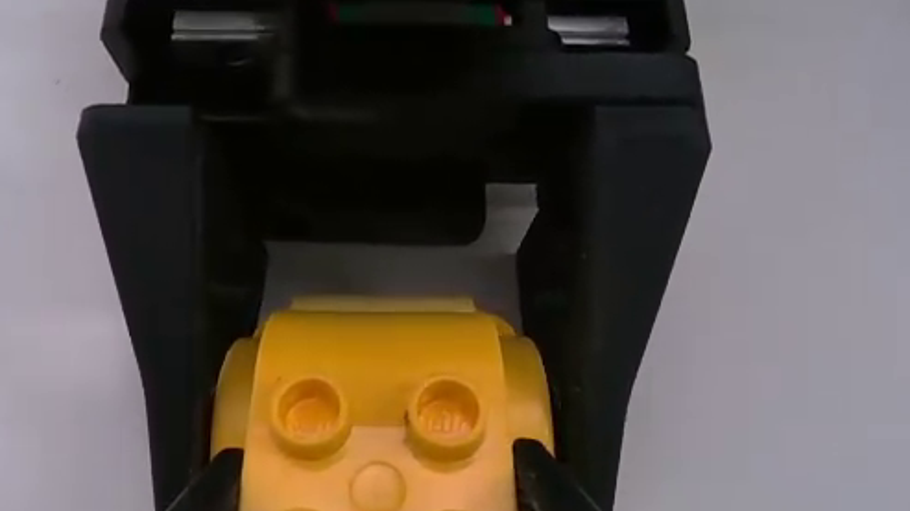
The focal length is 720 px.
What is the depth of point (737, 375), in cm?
15.0
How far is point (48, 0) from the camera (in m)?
0.234
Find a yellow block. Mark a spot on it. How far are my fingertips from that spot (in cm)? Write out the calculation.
Where the fingertips would meet: at (385, 486), depth ≈ 9.5 cm
Yellow block: at (375, 412), depth ≈ 8.9 cm
Forward = object depth − fingertip depth = 8.9 − 9.5 = -0.6 cm
Right of the fingertips ≈ -0.1 cm
Down from the fingertips ≈ -1.1 cm
Distance = √(forward² + right² + down²) = √((-0.6)² + (-0.1)² + (-1.1)²) = 1.3 cm
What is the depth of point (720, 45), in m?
0.219
